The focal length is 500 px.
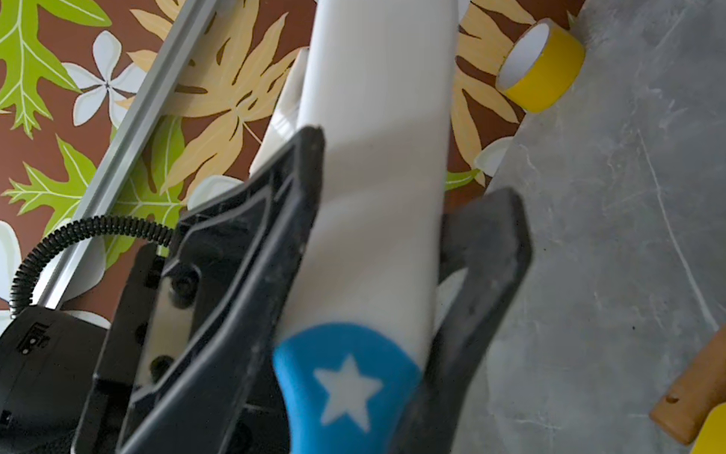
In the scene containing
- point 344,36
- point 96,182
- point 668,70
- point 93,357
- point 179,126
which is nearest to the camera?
point 344,36

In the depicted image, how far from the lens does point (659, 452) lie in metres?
0.322

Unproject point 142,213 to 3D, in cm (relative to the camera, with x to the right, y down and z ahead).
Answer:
(-26.6, -1.6, 57.9)

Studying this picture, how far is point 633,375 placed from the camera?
14.19 inches

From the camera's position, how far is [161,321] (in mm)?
130

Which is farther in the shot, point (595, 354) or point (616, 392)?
point (595, 354)

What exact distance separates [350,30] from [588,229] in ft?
1.312

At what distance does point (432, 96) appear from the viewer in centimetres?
11.5

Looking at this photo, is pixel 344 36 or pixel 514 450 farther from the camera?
pixel 514 450

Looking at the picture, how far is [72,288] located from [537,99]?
586 mm

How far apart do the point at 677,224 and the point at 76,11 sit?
23.89 inches

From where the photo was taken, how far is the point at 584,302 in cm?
42.7

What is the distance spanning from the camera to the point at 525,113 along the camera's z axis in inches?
28.22

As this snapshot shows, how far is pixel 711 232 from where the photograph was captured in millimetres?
362

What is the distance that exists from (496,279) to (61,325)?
0.185 metres

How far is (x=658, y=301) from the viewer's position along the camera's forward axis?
370mm

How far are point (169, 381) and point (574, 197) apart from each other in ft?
1.522

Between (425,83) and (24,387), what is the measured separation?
0.574 feet

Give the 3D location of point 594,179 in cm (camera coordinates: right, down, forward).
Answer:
(20.9, -4.1, 48.8)

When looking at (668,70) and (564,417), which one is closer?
(564,417)

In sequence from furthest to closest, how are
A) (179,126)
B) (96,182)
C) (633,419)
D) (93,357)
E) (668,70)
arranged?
1. (179,126)
2. (96,182)
3. (668,70)
4. (633,419)
5. (93,357)

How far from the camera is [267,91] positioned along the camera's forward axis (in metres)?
0.607

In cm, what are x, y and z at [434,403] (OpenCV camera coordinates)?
(1.3, 3.2, 10.1)
